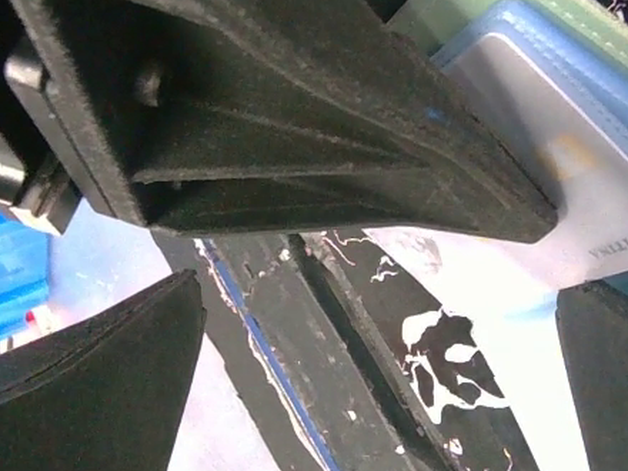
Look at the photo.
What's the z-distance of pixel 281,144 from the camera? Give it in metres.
approximately 0.102 m
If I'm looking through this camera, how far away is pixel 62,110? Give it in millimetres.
approximately 83 mm
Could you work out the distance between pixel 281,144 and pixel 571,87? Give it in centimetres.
approximately 5.2 cm
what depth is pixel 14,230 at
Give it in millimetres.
approximately 544 mm
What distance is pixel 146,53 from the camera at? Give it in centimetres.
approximately 8.9 cm
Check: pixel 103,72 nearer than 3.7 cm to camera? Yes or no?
no
